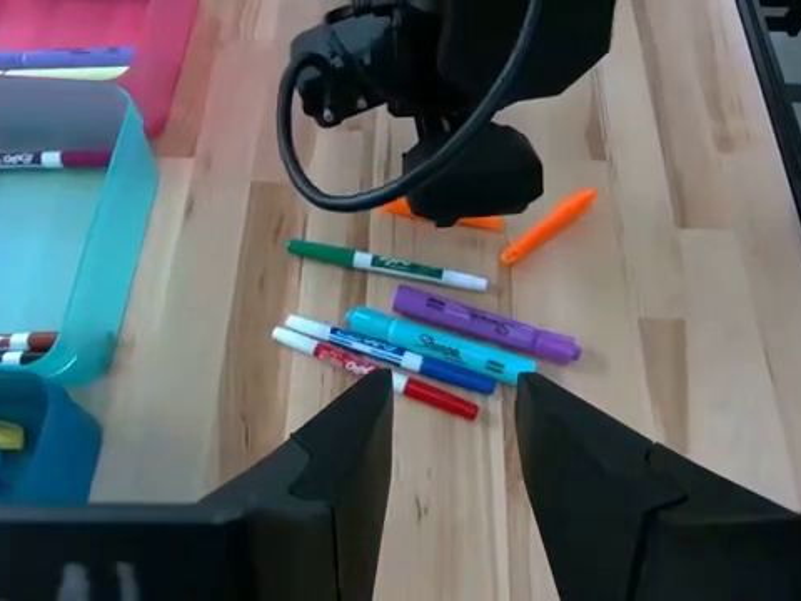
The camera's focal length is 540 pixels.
horizontal and vertical fingertip correction for the pink marker at pixel [52, 159]: left 266 millimetres, up 23 millimetres
horizontal and vertical fingertip correction for the blue bin at pixel [45, 473]: left 188 millimetres, down 109 millimetres
end effector approach distance the pink marker at pixel [52, 159]: 293 millimetres
the orange marker at pixel [574, 206] offset from the jaw tips along pointing direction: 286 millimetres
end effector approach distance the purple marker at pixel [441, 311]: 223 millimetres
end effector to the blue bin at pixel [45, 473] axial: 118 millimetres
